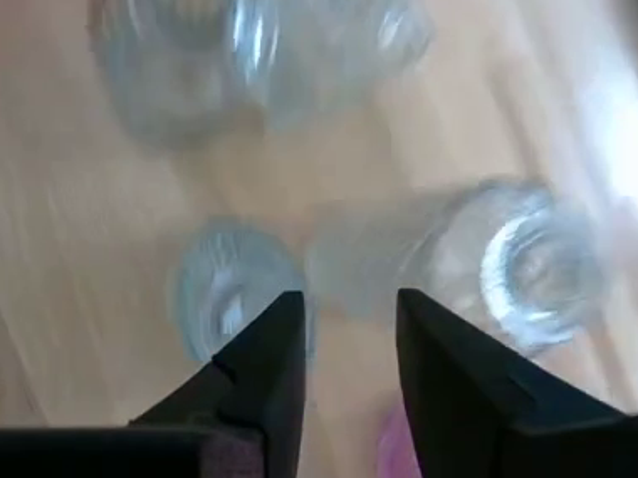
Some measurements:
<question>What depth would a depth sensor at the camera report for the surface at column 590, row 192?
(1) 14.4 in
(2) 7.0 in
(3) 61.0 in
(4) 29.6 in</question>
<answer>(1)</answer>
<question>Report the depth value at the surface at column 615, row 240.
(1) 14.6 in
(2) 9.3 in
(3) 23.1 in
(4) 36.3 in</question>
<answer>(1)</answer>
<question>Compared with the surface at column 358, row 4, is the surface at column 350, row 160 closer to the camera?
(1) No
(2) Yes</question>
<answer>(1)</answer>
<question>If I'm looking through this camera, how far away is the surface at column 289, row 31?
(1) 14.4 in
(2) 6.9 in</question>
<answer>(2)</answer>
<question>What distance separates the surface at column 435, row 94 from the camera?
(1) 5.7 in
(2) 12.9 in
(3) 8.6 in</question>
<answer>(2)</answer>
